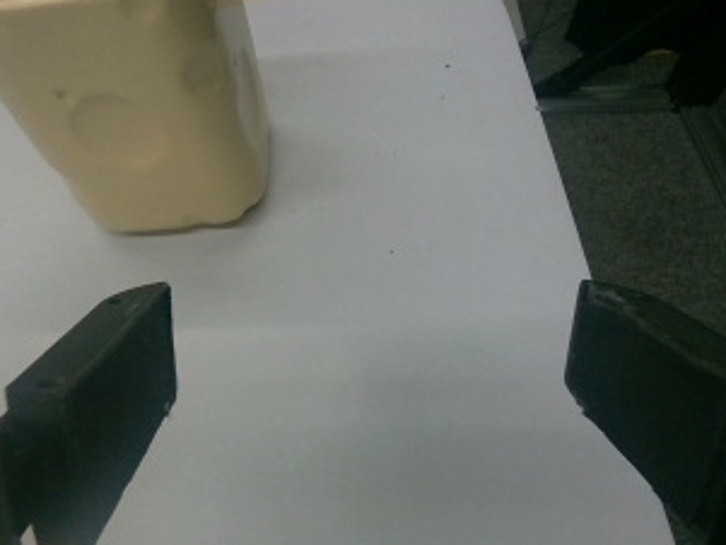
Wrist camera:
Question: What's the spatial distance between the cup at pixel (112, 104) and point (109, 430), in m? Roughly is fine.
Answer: 0.14 m or so.

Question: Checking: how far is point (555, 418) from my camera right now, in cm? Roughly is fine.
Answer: Looks like 18 cm.

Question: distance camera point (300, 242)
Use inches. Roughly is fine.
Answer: Depth: 9 in.

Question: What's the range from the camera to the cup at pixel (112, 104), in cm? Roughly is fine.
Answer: The depth is 18 cm.

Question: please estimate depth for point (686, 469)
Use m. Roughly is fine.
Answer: Somewhere near 0.08 m.

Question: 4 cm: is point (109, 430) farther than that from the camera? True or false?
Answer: true

